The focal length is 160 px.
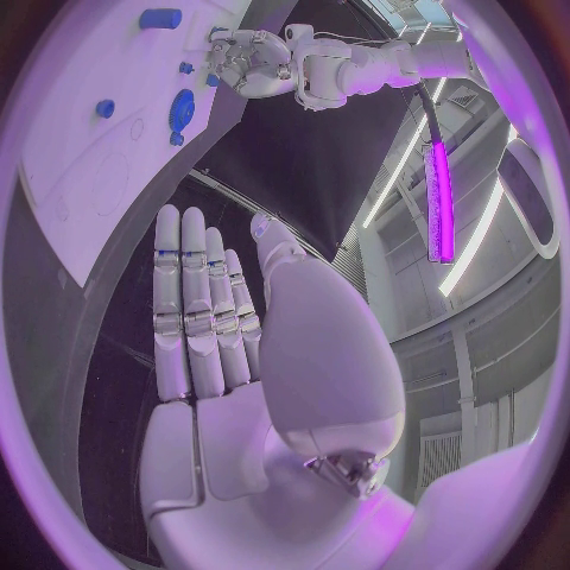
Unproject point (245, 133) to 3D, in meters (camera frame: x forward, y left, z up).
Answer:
(0.845, 0.218, 0.777)

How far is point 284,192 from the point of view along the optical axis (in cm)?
107.7

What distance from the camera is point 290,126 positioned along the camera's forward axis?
0.864 meters

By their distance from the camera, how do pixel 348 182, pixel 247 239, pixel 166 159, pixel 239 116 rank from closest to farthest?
1. pixel 166 159
2. pixel 239 116
3. pixel 247 239
4. pixel 348 182

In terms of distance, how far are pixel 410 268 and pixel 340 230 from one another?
6.912ft

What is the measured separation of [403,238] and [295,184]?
8.810 ft

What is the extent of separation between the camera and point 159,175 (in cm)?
21.9

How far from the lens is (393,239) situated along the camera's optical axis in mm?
2641

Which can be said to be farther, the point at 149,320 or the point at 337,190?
the point at 337,190

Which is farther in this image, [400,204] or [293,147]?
[400,204]

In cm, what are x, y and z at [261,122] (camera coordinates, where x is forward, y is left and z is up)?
(82.9, 11.1, 83.2)

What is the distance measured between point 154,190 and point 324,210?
1190 millimetres

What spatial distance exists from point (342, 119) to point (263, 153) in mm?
625

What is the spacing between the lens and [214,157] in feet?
2.861

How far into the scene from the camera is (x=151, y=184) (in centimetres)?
20.6

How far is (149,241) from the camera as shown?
628mm

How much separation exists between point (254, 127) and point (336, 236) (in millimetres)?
955

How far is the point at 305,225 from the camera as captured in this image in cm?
122.3

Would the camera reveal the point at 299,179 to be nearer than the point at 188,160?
No

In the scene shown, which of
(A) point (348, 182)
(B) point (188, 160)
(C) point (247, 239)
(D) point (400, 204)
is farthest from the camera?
(D) point (400, 204)

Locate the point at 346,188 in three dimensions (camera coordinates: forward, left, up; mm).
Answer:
(1140, -541, 623)

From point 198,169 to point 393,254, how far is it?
10.669 feet

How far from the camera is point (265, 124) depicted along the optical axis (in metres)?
0.836
